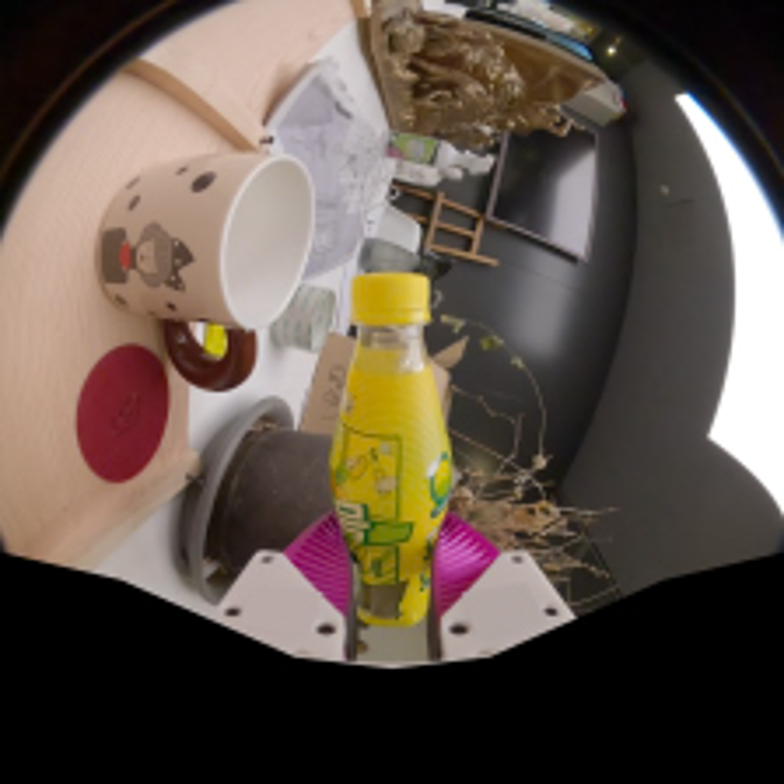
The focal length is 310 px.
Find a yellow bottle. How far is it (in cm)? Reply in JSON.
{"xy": [390, 460], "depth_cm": 10.5}
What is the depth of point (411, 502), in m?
0.11
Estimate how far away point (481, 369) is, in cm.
235.1
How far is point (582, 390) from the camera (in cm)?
233.6
